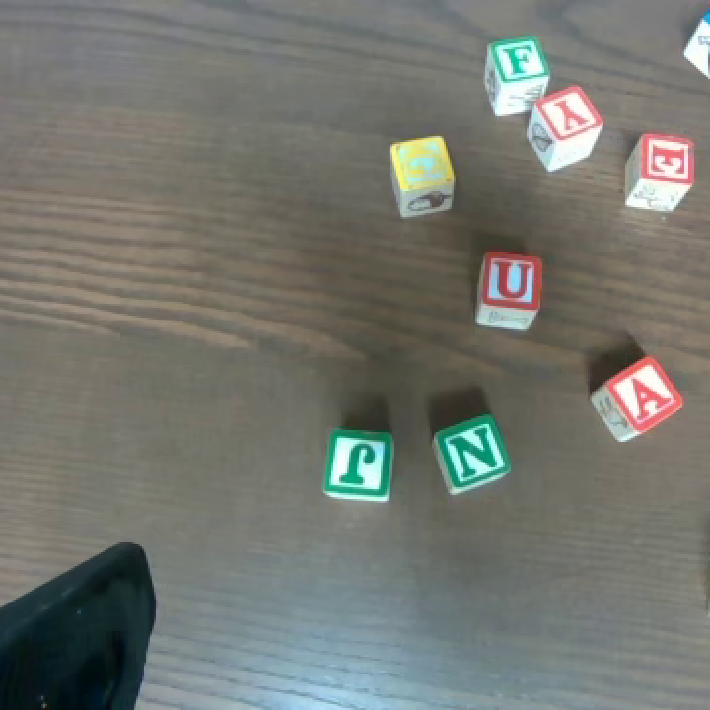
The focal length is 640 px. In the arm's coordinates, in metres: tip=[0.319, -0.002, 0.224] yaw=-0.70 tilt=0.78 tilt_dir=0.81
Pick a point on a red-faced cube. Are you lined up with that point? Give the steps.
Red-faced cube: at (636, 401)
Going straight down, the gripper lands at: (406, 573)
Gap right in the image ≈ 0.110 m
Gap up in the image ≈ 0.081 m
Image right, in the arm's axes = (cos(yaw), sin(yaw)) = (cos(-0.70), sin(-0.70)) = (0.765, -0.644)
Image up, in the arm's axes = (-sin(yaw), cos(yaw)) = (0.644, 0.765)
Move = gap right * image right + gap up * image up = 0.110 * (0.765, -0.644) + 0.081 * (0.644, 0.765) = (0.136, -0.009) m
Goal = tip + move = (0.319, -0.002) + (0.136, -0.009) = (0.455, -0.011) m
Length of the move = sqrt(0.136^2 + (-0.009)^2) = 0.136 m
Lined up (within 0.02 m)? 0.136 >= 0.02, so no
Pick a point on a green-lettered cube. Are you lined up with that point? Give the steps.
Green-lettered cube: at (359, 454)
Going straight down, the gripper lands at: (406, 573)
Gap right in the image ≈ -0.024 m
Gap up in the image ≈ 0.053 m
Image right, in the arm's axes = (cos(yaw), sin(yaw)) = (cos(-0.70), sin(-0.70)) = (0.765, -0.644)
Image up, in the arm's axes = (-sin(yaw), cos(yaw)) = (0.644, 0.765)
Move = gap right * image right + gap up * image up = -0.024 * (0.765, -0.644) + 0.053 * (0.644, 0.765) = (0.016, 0.056) m
Goal = tip + move = (0.319, -0.002) + (0.016, 0.056) = (0.335, 0.054) m
Length of the move = sqrt(0.016^2 + 0.056^2) = 0.058 m
Lined up (within 0.02 m)? 0.058 >= 0.02, so no
